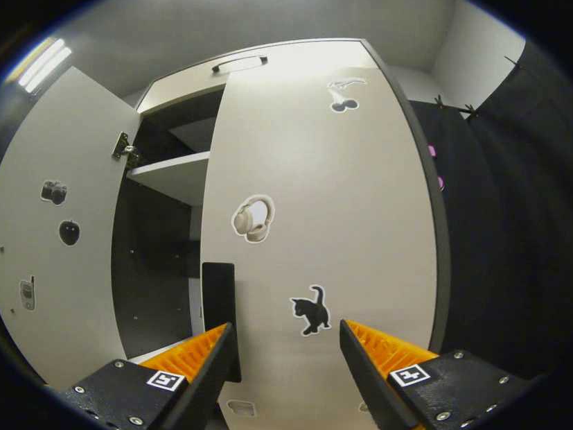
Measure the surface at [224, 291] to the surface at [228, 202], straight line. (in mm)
108 millimeters
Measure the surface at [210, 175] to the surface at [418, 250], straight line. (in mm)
249 millimeters
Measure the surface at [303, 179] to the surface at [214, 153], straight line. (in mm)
122 millimeters
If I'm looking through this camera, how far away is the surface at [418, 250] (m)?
0.189 meters
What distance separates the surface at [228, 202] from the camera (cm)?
23.6 centimeters
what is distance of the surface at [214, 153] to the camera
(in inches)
10.2 inches
